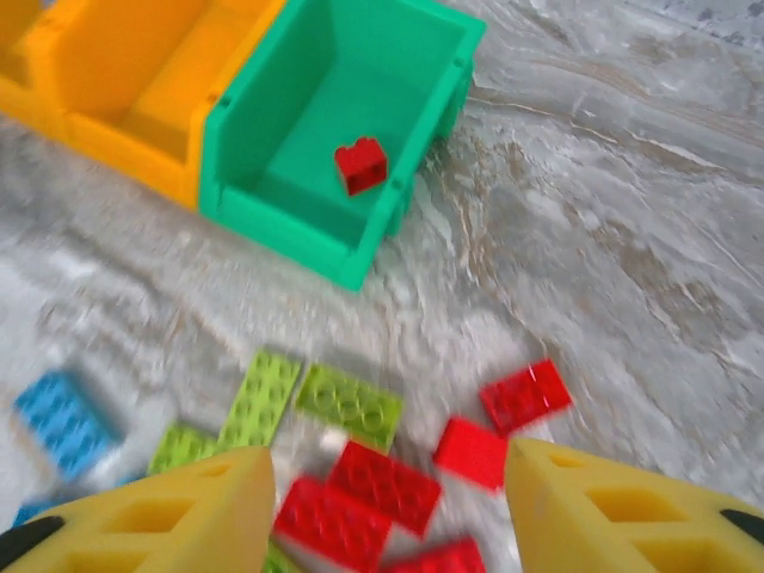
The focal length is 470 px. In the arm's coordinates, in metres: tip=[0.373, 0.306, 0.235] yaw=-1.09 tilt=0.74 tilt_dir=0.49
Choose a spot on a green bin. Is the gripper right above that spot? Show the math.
Green bin: at (340, 145)
Going straight down, the gripper lands at: (391, 441)
Error right in the image ~ -0.034 m
Error up in the image ~ 0.212 m
Image right, in the arm's axes = (cos(yaw), sin(yaw)) = (cos(-1.09), sin(-1.09)) = (0.462, -0.887)
Image up, in the arm's axes = (-sin(yaw), cos(yaw)) = (0.887, 0.462)
Move = error right * image right + error up * image up = -0.034 * (0.462, -0.887) + 0.212 * (0.887, 0.462) = (0.172, 0.128) m
Goal = tip + move = (0.373, 0.306) + (0.172, 0.128) = (0.545, 0.434) m
Distance to move = sqrt(0.172**2 + 0.128**2) = 0.214 m
Lined up (within 0.02 m)? 0.214 >= 0.02, so no
